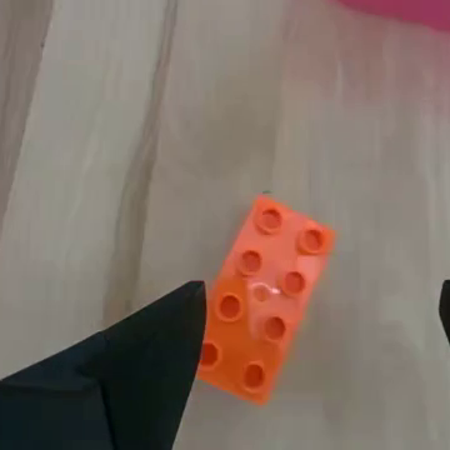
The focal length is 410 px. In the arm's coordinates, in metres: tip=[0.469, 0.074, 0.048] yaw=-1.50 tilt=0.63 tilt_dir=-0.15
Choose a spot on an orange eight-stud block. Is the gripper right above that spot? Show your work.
Orange eight-stud block: pixel (264, 298)
Spot straight below the gripper: (305, 303)
Gap right in the image ≈ -0.013 m
Gap up in the image ≈ 0.002 m
Image right, in the arm's axes = (cos(yaw), sin(yaw)) = (cos(-1.50), sin(-1.50)) = (0.071, -0.997)
Image up, in the arm's axes = (-sin(yaw), cos(yaw)) = (0.997, 0.071)
Move = gap right × image right + gap up × image up = -0.013 × (0.071, -0.997) + 0.002 × (0.997, 0.071) = (0.001, 0.013) m
Target = tip + move = (0.469, 0.074) + (0.001, 0.013) = (0.470, 0.087) m
Distance to move = √(0.001² + 0.013²) = 0.013 m
Lined up (within 0.02 m)? 0.013 < 0.02, so yes
